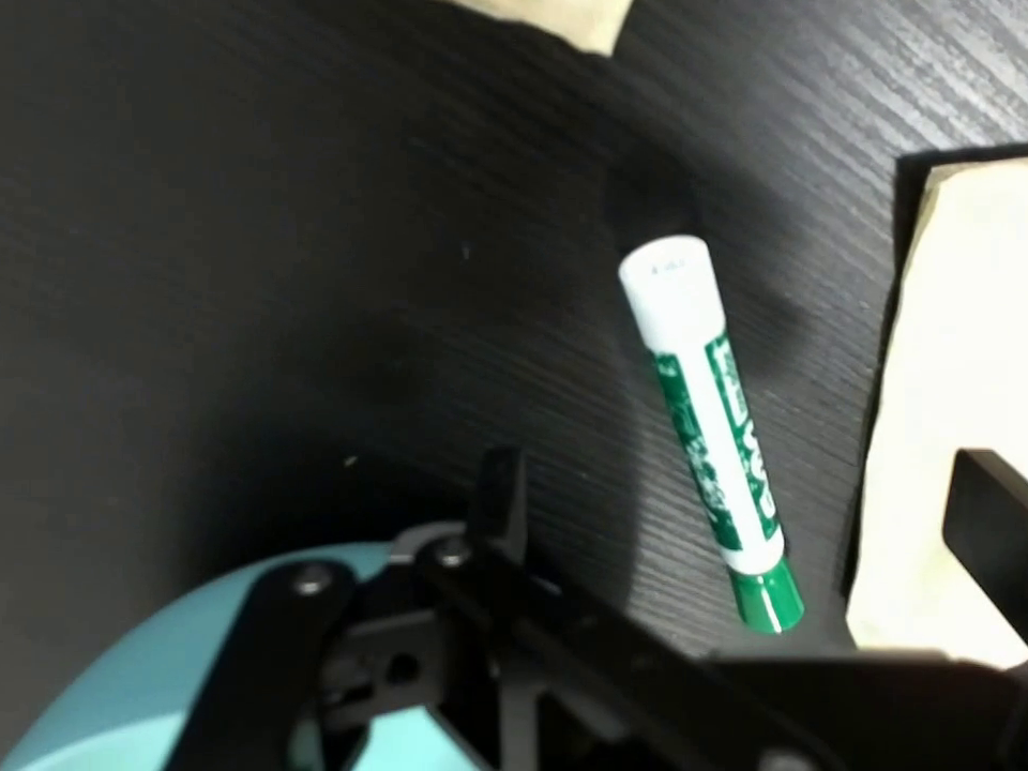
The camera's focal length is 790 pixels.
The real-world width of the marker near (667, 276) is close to 1.6 cm.
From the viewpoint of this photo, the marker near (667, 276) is 14.9 cm away.
